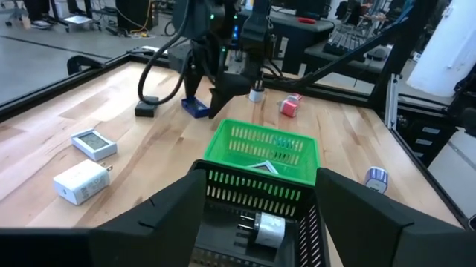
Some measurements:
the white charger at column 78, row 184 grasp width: 0.04 metres
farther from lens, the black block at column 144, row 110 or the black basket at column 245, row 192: the black block
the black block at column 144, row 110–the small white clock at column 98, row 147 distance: 0.13 metres
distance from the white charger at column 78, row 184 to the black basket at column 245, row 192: 0.19 metres
